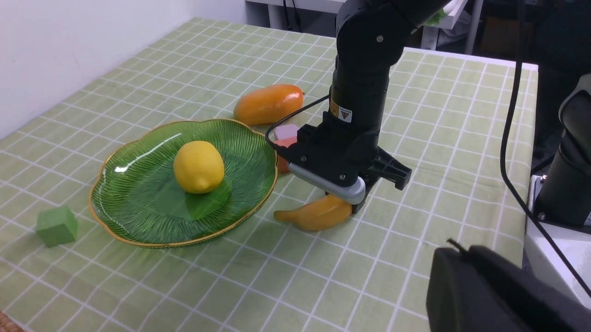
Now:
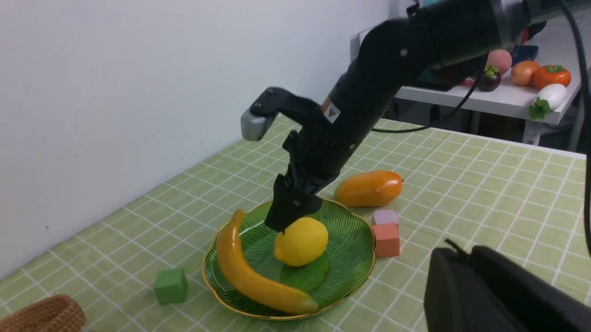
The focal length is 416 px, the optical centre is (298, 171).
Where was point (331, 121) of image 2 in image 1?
moved
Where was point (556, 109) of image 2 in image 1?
[449, 13]
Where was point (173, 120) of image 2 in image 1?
[36, 40]
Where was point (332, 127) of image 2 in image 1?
moved
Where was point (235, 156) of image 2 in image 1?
[120, 79]
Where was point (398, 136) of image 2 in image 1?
[299, 48]
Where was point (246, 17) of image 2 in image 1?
out of view
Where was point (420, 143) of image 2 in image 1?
[321, 54]
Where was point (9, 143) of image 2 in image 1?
out of view
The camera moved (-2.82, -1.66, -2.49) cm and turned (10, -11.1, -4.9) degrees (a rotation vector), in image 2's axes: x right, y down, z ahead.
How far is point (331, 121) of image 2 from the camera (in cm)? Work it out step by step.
Match in image 1: it moved, so can't triangulate
Estimated depth ≈ 41.5 cm
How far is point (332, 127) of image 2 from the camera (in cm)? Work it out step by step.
Match in image 1: it moved, so can't triangulate
Estimated depth ≈ 41.5 cm
